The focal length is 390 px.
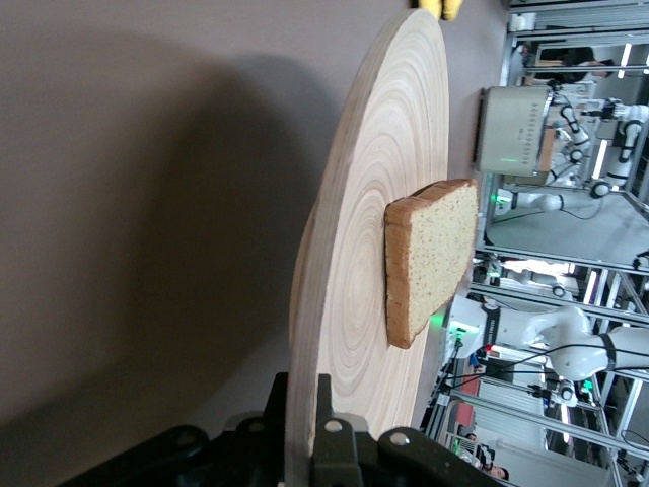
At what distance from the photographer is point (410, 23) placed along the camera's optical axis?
177 millimetres

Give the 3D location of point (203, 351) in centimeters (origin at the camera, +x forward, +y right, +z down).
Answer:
(20.8, -6.6, 5.5)

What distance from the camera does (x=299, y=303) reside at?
10.7 centimetres

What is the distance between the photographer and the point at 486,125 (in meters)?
1.15

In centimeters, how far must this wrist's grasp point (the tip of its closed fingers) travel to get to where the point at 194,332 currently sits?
7.0

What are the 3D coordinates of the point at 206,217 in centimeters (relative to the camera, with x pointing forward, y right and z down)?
(19.5, -6.0, -1.5)

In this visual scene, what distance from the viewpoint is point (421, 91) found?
227mm

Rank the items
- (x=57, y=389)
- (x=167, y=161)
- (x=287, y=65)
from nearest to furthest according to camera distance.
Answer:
(x=57, y=389), (x=167, y=161), (x=287, y=65)

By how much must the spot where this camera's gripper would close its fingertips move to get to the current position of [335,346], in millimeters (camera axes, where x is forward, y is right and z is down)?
(15, 14, -17)

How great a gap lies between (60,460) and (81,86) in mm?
134

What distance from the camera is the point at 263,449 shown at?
0.346 ft

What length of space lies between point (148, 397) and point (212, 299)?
0.180 ft

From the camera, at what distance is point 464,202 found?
282 millimetres

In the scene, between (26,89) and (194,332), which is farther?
(194,332)

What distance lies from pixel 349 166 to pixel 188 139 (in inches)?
3.77

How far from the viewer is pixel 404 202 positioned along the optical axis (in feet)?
0.75

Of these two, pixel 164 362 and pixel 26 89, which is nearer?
pixel 26 89

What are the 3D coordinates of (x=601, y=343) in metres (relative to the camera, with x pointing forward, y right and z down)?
(1.051, 0.741, 0.258)

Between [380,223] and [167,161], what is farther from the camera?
[380,223]

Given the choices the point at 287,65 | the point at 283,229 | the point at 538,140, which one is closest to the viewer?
the point at 287,65

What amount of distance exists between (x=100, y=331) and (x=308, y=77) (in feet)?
0.65

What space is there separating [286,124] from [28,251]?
16.3cm

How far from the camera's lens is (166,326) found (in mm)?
182

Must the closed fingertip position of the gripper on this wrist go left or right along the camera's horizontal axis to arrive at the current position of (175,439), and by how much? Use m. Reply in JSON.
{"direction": "left", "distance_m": 0.032}

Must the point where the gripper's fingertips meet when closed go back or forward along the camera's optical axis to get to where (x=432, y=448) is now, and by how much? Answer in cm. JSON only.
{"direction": "back", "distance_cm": 5.8}

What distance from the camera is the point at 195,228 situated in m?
0.19

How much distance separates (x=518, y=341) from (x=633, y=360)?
271 millimetres
